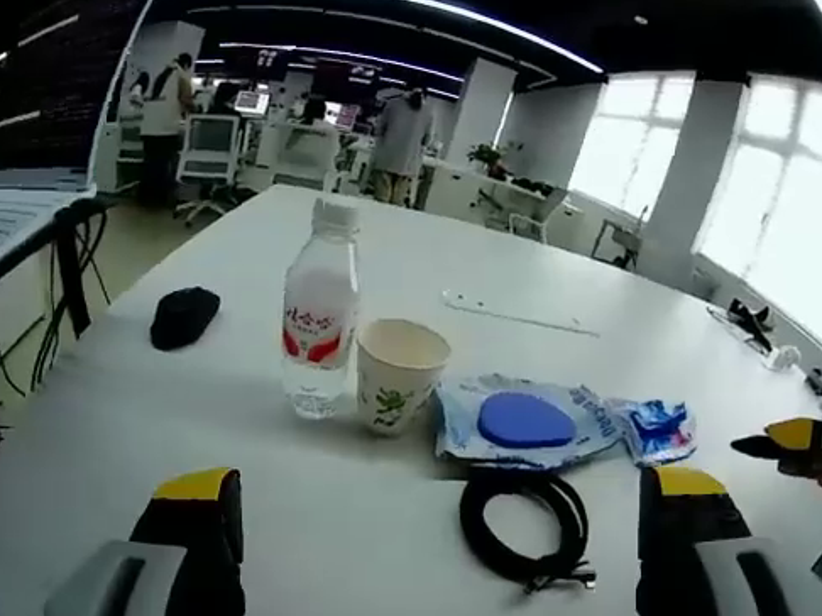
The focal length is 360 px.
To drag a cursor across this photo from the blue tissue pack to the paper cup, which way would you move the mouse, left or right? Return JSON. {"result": "left"}
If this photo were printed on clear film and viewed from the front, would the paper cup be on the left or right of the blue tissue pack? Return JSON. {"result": "left"}
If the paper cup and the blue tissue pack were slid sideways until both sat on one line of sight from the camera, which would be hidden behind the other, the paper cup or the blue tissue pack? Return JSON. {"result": "the blue tissue pack"}
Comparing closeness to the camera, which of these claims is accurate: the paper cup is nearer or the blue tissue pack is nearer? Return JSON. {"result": "the paper cup is nearer"}
